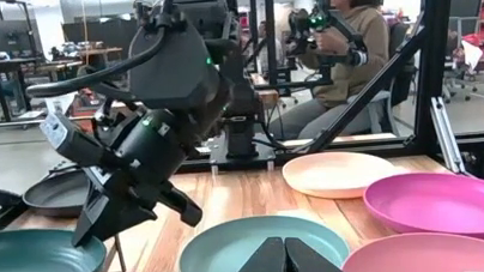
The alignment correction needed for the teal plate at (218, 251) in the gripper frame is 5 centimeters left and 18 centimeters down.
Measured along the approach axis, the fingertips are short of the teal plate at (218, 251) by 33 centimeters.
